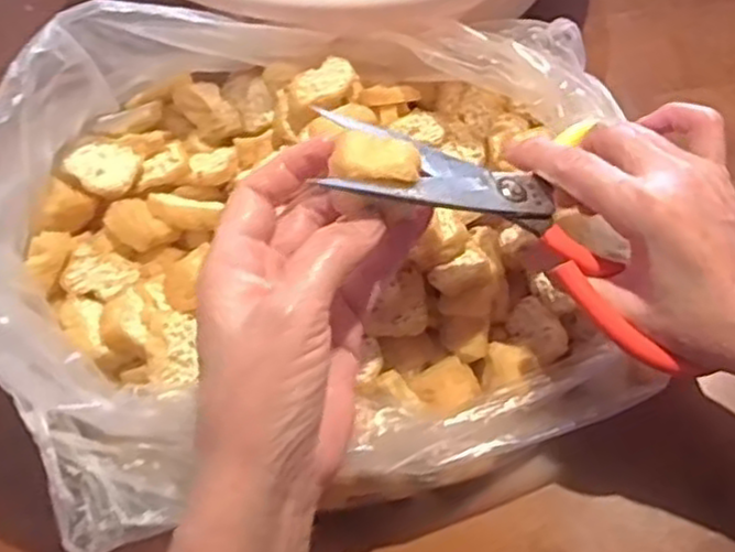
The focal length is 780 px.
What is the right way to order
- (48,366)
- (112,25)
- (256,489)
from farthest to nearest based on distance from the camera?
(112,25) > (48,366) > (256,489)

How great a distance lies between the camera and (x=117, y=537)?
13.92 inches

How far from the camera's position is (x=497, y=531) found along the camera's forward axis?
39.4cm

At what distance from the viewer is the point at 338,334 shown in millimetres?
336

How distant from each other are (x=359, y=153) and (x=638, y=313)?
0.132 m

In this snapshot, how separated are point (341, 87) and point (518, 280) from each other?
137 mm

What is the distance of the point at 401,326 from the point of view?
38.6 cm

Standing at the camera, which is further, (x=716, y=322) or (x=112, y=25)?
(x=112, y=25)

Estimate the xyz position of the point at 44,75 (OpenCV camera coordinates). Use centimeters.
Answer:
(-13.3, -8.7, 36.2)

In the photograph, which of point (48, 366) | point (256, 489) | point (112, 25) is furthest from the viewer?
point (112, 25)

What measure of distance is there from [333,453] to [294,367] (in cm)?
4.6

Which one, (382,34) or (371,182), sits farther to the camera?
(382,34)

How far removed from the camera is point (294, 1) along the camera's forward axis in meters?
0.405

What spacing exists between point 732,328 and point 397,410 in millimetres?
154

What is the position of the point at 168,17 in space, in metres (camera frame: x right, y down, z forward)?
(-0.089, -0.121, 0.379)

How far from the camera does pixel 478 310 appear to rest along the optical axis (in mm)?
386

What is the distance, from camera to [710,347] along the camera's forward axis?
0.300 m

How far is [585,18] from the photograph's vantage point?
20.91 inches

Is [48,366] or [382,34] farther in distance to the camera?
[382,34]

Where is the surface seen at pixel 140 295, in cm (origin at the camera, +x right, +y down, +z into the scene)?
(-10.0, 0.7, 38.8)

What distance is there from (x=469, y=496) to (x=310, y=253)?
0.178m

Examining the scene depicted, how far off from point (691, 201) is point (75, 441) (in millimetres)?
270

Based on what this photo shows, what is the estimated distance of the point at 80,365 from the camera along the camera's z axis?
353 millimetres
